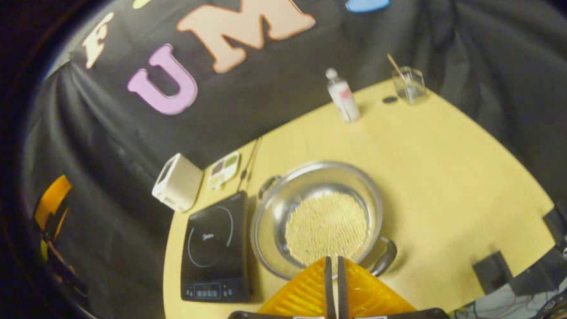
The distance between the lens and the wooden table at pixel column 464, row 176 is 11.6 inches.
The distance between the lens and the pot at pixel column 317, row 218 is 16.9 inches.
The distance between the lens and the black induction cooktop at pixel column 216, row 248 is 18.4 inches.
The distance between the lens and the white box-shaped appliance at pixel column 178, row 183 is 29.5 inches.
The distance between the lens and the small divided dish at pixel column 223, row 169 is 31.2 inches.
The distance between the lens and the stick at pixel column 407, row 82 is 20.6 inches.
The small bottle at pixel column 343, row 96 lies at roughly 21.7 inches from the camera.
